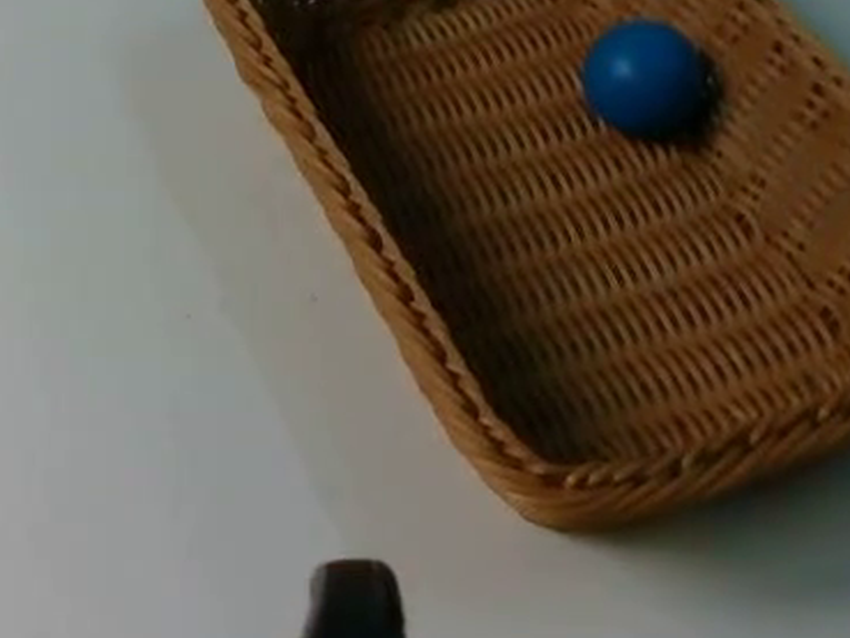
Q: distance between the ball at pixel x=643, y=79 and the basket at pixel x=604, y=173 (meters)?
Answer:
0.039 m
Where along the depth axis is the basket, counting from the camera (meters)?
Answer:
0.543 m
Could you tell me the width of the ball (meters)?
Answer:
0.055 m
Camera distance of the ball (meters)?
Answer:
0.531 m
